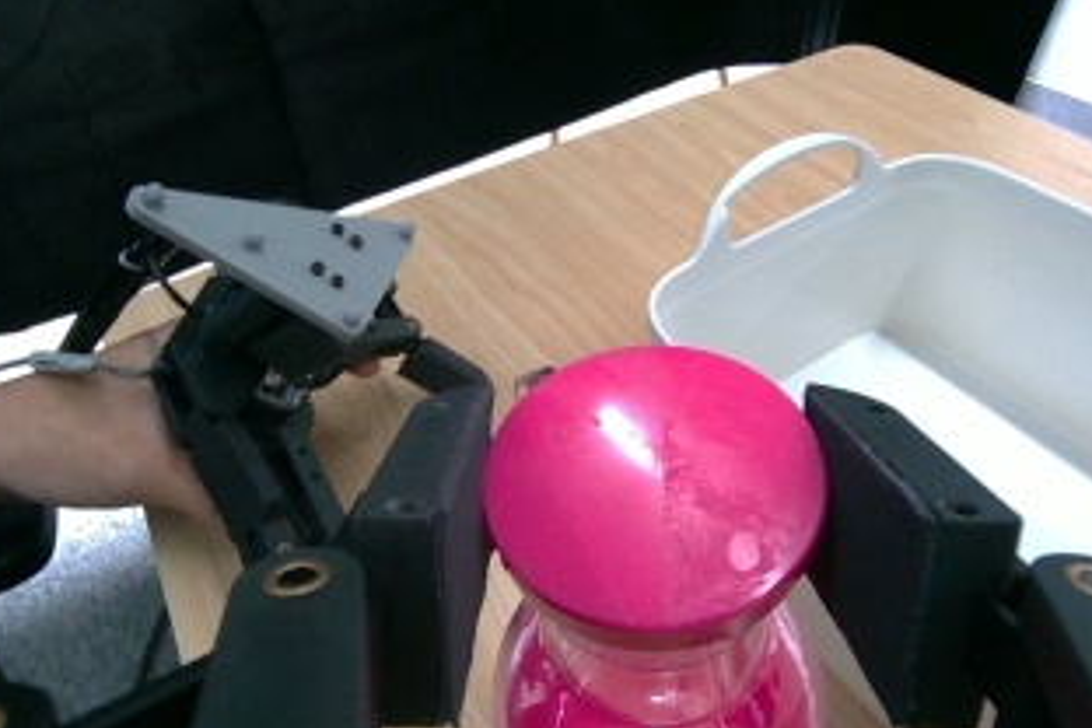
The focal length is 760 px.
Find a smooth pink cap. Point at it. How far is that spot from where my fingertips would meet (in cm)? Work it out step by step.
Where the fingertips would meet: pixel (639, 446), depth: about 11.2 cm
Smooth pink cap: pixel (656, 484), depth: about 7.9 cm
Ahead = object depth - fingertip depth = 7.9 - 11.2 = -3.3 cm
Right of the fingertips: about -0.1 cm
Down from the fingertips: about 0.2 cm
Straight-line distance = sqrt(ahead^2 + right^2 + down^2) = sqrt((-3.3)^2 + (-0.1)^2 + 0.2^2) = 3.3 cm
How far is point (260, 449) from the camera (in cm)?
26.4
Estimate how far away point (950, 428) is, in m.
0.339
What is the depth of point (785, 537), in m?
0.075
